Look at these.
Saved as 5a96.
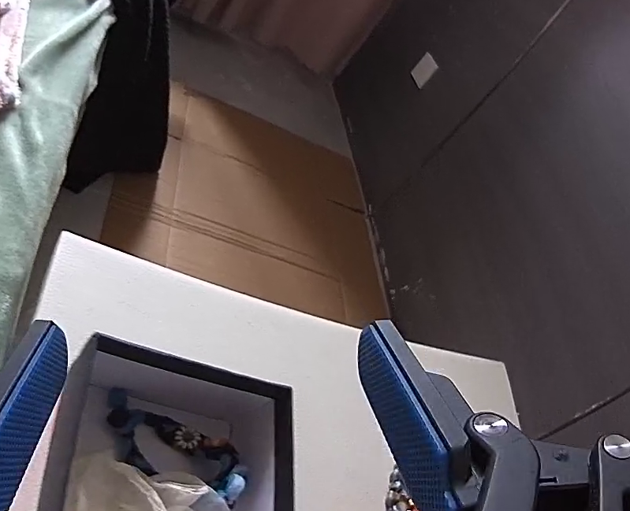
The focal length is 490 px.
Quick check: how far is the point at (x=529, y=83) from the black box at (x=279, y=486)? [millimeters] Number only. 1025
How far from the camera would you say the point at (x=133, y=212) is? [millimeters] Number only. 878
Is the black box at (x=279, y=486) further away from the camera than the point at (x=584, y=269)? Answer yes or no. No
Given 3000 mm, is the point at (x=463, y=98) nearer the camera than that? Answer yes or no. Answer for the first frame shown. Yes
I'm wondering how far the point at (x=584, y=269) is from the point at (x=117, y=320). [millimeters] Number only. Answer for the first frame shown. 777
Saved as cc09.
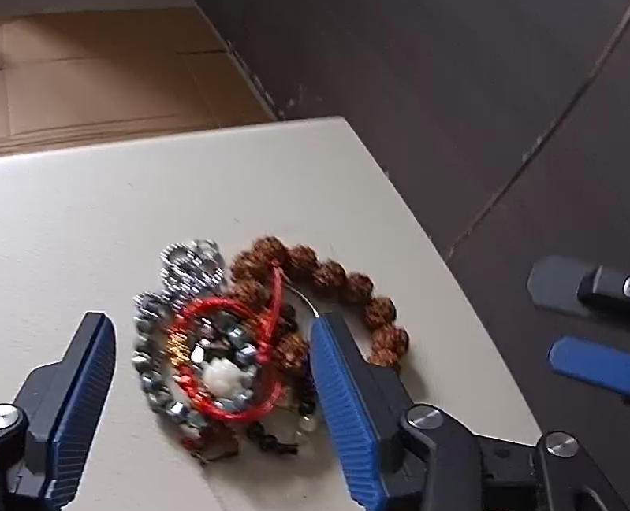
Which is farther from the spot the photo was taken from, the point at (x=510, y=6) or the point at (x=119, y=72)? point at (x=119, y=72)
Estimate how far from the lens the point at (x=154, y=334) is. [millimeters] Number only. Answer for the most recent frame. 206
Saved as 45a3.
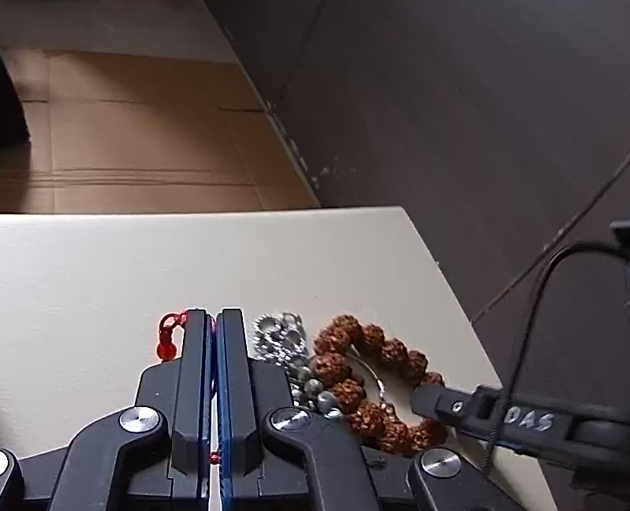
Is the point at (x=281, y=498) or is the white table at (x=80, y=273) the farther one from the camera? white table at (x=80, y=273)
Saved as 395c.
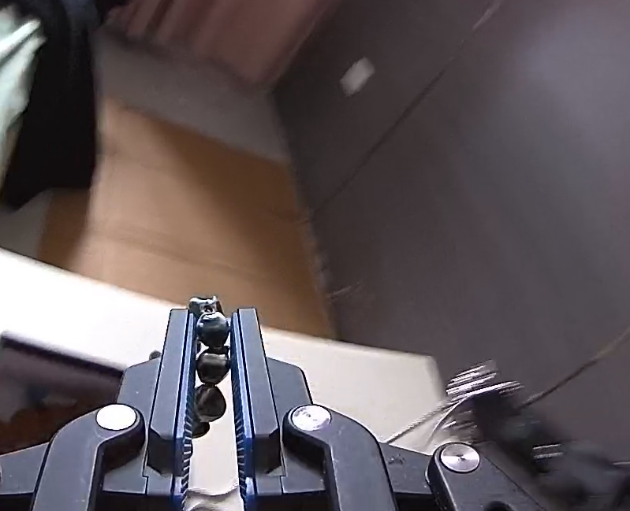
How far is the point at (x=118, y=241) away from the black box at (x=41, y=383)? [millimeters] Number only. 739
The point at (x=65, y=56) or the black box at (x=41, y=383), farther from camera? point at (x=65, y=56)
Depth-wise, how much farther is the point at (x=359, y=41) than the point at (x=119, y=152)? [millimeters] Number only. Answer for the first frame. 759
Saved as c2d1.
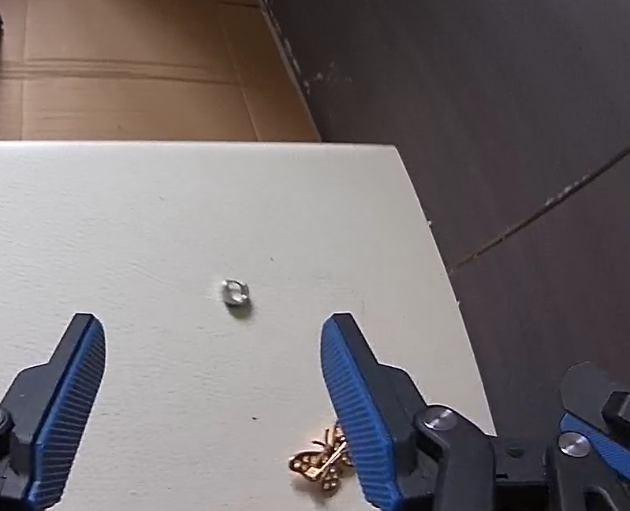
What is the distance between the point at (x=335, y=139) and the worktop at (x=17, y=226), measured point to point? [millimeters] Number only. 775
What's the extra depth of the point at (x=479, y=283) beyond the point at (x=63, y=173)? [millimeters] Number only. 476
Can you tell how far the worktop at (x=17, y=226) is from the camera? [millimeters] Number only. 182
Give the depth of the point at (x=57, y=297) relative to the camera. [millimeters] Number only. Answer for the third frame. 225
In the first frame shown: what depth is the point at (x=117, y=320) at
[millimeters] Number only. 262
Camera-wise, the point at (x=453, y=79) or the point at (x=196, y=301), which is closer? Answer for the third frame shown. point at (x=196, y=301)
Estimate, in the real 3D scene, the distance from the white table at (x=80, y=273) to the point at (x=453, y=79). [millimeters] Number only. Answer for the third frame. 682
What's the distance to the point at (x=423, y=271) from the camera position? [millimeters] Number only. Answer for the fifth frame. 291
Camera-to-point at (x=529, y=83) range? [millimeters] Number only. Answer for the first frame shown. 966
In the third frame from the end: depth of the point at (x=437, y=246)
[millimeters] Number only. 807
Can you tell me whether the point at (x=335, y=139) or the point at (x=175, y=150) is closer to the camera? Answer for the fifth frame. point at (x=175, y=150)
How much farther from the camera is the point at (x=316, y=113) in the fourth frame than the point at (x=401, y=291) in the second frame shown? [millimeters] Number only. 1198
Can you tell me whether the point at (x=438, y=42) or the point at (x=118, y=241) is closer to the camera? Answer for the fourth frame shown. point at (x=118, y=241)
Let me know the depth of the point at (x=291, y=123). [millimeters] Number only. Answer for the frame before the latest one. 1575
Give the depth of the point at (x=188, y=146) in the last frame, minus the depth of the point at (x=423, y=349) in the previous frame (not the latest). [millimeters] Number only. -699
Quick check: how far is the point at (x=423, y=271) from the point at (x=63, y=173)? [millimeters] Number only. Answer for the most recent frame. 209
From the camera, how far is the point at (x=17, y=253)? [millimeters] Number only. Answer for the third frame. 227
